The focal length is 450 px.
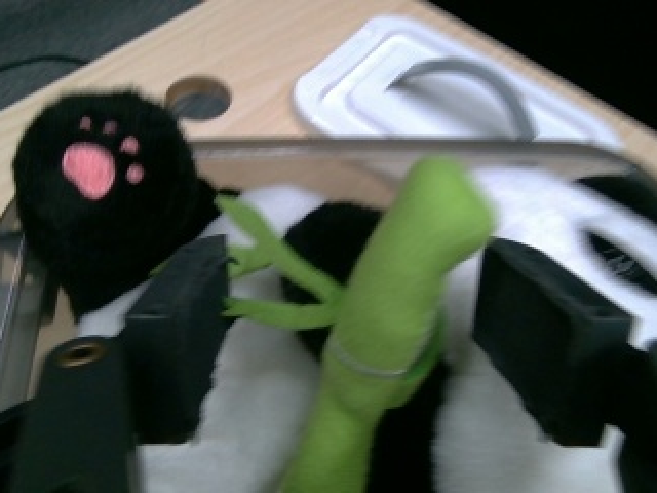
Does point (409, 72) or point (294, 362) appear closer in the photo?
point (294, 362)

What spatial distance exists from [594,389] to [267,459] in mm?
81

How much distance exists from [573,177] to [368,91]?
22.4 cm

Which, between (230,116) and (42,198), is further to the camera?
(230,116)

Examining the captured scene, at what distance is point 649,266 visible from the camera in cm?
13.7

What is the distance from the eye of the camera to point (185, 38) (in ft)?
1.196

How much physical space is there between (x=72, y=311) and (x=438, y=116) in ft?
1.019

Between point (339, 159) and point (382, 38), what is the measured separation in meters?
0.281

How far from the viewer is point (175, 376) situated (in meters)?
0.068

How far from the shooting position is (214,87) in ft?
1.146

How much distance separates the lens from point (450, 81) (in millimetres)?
385

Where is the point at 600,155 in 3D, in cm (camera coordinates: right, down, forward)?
(10.7, -3.6, 17.8)

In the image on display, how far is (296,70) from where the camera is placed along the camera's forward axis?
1.196ft

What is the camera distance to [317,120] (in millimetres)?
336

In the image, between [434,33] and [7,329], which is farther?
[434,33]

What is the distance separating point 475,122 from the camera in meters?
0.365

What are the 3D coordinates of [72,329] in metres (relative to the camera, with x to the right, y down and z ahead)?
(-0.078, 0.026, 0.133)

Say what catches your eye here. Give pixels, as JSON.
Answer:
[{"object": "black paw", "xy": [101, 190]}]
